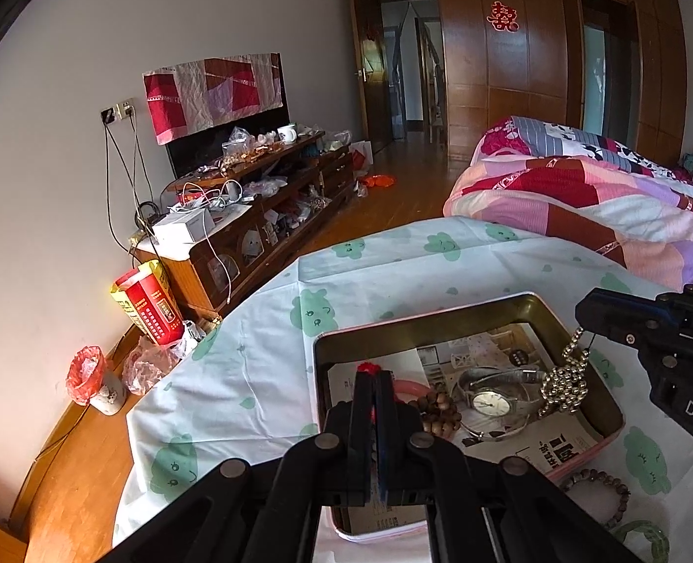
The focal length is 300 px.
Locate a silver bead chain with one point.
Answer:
(565, 381)

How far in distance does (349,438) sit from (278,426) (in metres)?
0.157

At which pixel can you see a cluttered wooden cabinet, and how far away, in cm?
(247, 218), 122.8 cm

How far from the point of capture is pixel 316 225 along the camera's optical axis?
1754 mm

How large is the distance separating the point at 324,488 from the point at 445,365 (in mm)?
199

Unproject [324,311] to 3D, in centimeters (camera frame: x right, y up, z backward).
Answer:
(-2.2, -3.0, -30.7)

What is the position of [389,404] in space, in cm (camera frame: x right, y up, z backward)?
(1.4, -4.1, -9.4)

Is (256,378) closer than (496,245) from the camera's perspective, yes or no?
Yes

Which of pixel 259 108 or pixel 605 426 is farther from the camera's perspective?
pixel 259 108

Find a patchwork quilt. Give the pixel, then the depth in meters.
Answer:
[612,194], 0.517 meters

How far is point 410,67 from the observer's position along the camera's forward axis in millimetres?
3872

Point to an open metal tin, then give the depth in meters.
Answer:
[415, 322], 0.233 meters

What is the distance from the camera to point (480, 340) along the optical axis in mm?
252

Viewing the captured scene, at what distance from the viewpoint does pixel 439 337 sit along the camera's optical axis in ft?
0.828

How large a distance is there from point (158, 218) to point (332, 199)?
106.9 centimetres

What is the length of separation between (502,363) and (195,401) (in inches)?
10.64

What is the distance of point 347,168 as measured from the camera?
199.7 cm

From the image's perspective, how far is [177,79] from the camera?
3.117 feet

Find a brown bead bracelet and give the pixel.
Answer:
[597,494]

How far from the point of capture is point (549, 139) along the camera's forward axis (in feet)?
3.100

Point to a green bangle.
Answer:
(646, 544)

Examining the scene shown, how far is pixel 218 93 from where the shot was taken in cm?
119.0

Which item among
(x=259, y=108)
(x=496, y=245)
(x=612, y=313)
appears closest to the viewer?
(x=612, y=313)
